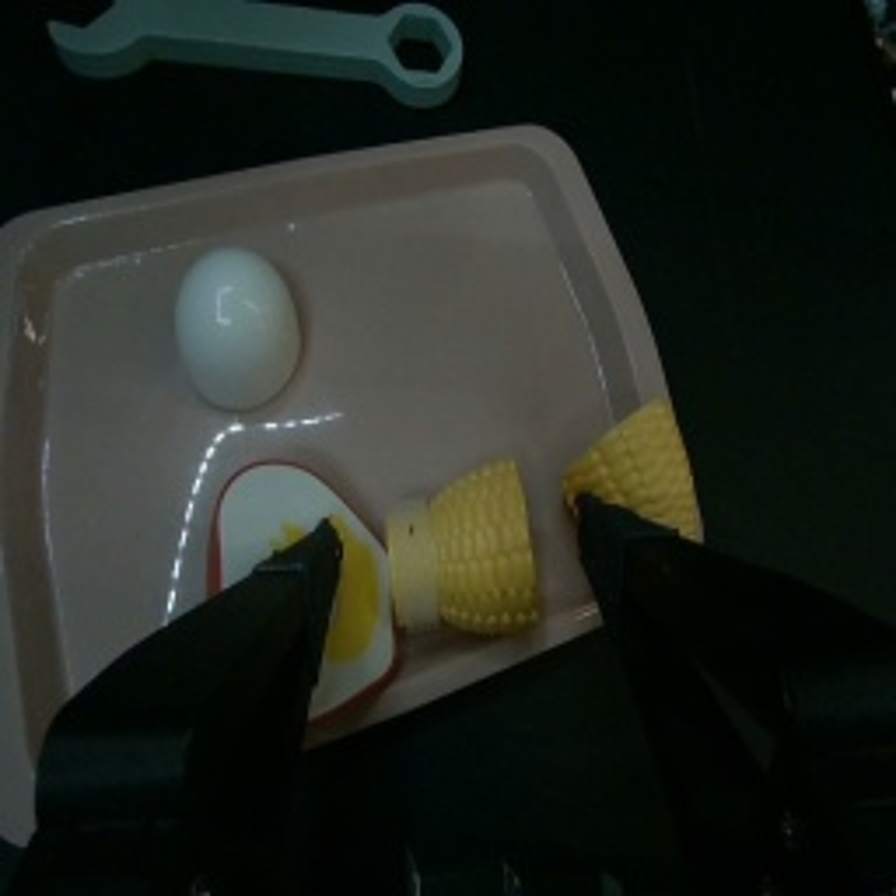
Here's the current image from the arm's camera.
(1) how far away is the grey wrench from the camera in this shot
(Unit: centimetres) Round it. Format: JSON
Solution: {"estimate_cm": 21}
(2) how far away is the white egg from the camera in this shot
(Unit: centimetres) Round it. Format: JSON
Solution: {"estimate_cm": 17}
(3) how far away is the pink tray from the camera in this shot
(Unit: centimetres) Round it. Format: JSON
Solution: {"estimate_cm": 21}
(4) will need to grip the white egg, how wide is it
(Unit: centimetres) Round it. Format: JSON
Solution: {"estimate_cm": 4}
